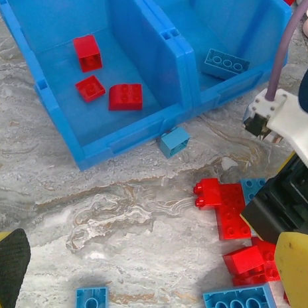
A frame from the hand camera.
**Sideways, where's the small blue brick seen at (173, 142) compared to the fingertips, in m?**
Right 0.030 m.

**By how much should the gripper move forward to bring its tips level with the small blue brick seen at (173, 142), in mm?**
227 mm.

